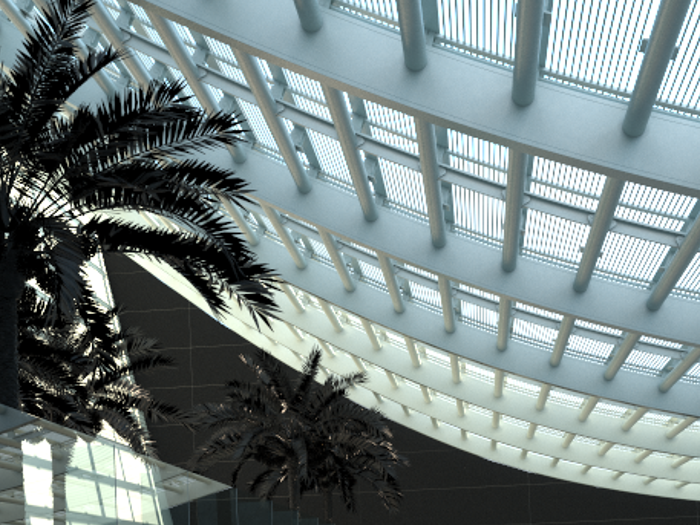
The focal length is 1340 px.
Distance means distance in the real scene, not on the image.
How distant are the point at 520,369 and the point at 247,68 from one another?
1091 cm

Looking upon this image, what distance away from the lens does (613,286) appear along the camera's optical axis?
1736 centimetres

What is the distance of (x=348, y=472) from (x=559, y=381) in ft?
53.0

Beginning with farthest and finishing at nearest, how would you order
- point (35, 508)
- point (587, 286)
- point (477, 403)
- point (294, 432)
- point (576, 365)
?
1. point (294, 432)
2. point (477, 403)
3. point (576, 365)
4. point (587, 286)
5. point (35, 508)

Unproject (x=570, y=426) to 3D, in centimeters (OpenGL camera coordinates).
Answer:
(481, -354, -2900)

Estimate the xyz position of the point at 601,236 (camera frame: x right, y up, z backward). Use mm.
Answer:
(2692, 256, -14635)

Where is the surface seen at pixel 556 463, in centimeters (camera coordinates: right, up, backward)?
(616, -591, -3937)

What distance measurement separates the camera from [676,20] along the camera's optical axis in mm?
9239

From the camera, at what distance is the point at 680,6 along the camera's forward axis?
9.03 metres

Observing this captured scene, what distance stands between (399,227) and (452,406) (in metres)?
18.3

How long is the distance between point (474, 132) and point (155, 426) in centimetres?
3257

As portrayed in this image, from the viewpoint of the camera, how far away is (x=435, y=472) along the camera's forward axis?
4162 cm

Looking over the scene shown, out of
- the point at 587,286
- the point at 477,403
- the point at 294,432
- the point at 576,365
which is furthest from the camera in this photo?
the point at 294,432

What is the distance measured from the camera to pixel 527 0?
967 centimetres

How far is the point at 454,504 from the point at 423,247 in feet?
81.8

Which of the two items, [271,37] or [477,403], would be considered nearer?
[271,37]

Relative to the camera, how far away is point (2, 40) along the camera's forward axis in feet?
62.1

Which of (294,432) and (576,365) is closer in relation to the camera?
(576,365)

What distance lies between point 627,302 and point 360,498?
2552 cm

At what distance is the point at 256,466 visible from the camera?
139ft

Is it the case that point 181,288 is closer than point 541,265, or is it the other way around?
point 541,265

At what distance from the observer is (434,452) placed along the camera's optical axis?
4175 cm

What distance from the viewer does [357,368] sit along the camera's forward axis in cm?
3592
